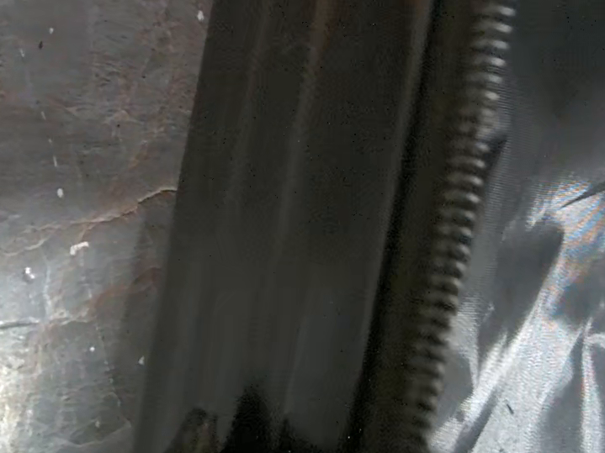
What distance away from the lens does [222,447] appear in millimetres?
95

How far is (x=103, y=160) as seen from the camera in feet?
0.47

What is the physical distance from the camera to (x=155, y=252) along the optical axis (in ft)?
0.51

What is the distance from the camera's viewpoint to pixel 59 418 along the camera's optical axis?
0.15 metres

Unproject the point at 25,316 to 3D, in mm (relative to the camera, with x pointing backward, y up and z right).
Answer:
(-143, -20, -68)

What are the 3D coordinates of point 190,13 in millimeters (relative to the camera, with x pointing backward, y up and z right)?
(-144, 54, -30)

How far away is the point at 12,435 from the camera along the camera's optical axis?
14.9cm

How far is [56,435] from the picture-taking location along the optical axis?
0.15 m

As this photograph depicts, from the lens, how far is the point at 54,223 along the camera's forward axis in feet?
0.46

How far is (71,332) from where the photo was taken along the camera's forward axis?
150 millimetres

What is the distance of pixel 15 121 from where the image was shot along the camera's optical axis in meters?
0.13
